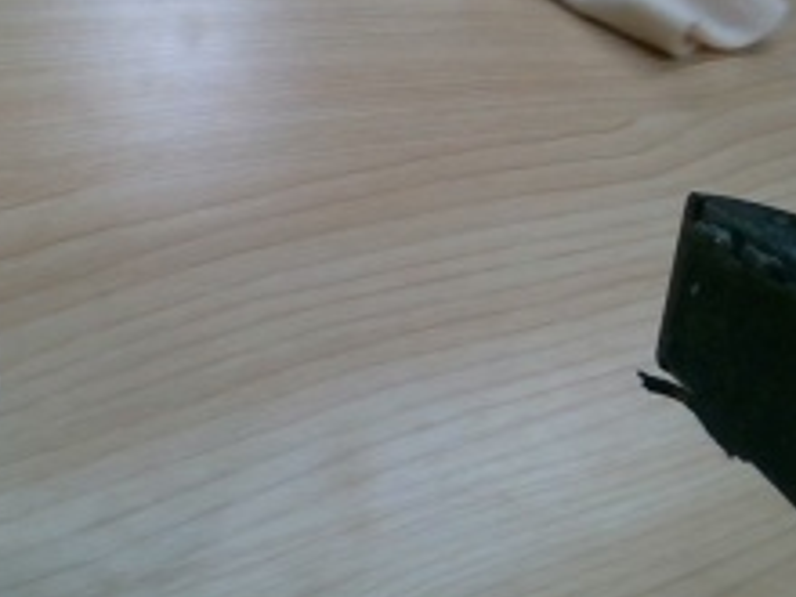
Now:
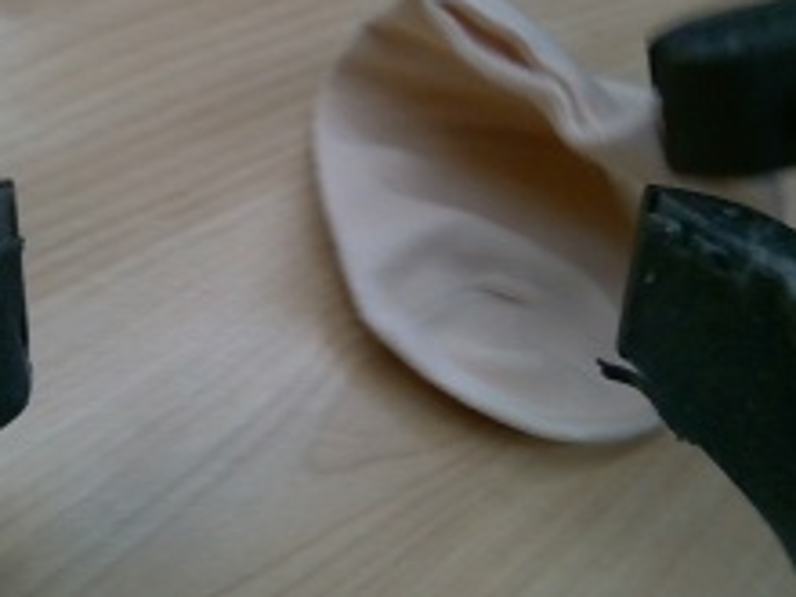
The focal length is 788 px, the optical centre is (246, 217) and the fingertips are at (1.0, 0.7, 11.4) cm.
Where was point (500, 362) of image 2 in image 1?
out of view
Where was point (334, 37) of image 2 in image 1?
out of view
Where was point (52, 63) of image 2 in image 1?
[729, 154]
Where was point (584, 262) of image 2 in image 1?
out of view
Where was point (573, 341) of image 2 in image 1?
out of view
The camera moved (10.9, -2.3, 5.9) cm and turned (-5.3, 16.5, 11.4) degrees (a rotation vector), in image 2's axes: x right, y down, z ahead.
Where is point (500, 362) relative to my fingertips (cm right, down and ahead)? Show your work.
Match in image 1: out of view, so can't triangulate
Estimated depth ≈ 15.9 cm
Right of the camera = (x − centre x) × depth ÷ focal length = (500 − 246) × 15.9 ÷ 788 = 5.1 cm
Down from the camera = (y − centre y) × depth ÷ focal length = (362 − 217) × 15.9 ÷ 788 = 2.9 cm
Offset = (right, down, depth) − fingertips = (5.1, 2.9, 15.9) − (1.0, 0.7, 11.4) = (4.1, 2.2, 4.5) cm
Between the fingers? no
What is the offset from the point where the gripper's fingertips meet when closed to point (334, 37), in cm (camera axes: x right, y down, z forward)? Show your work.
Match in image 1: out of view, so can't triangulate
Estimated depth ≈ 22.3 cm
Right of the camera = (x − centre x) × depth ÷ focal length = (334 − 246) × 22.3 ÷ 788 = 2.5 cm
Down from the camera = (y − centre y) × depth ÷ focal length = (37 − 217) × 22.3 ÷ 788 = -5.1 cm
Offset = (right, down, depth) − fingertips = (2.5, -5.1, 22.3) − (1.0, 0.7, 11.4) = (1.5, -5.8, 10.9) cm
Between the fingers? no
